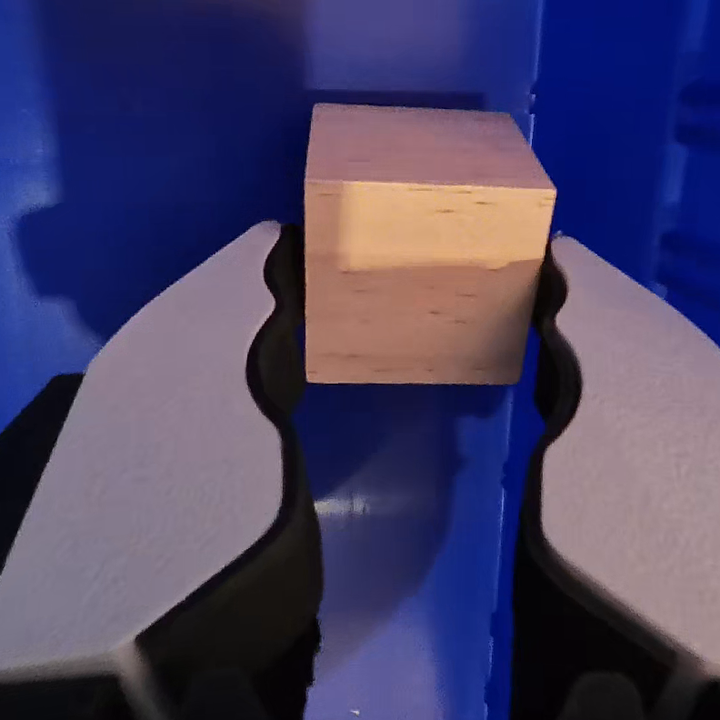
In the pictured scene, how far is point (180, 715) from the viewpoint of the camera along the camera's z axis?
0.198 feet

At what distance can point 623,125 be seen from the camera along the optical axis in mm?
123

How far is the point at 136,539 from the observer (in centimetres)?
7.4

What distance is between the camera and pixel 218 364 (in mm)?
95

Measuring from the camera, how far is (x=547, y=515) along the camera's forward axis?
7.4 cm

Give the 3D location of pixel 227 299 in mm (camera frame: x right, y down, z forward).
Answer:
(-18, -9, 106)

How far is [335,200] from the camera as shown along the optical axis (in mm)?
108

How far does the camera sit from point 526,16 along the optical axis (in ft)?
0.479

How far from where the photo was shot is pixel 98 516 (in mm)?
77

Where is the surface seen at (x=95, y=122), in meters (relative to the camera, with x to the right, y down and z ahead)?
(-0.050, -0.047, 0.143)

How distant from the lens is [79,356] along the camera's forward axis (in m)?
0.161
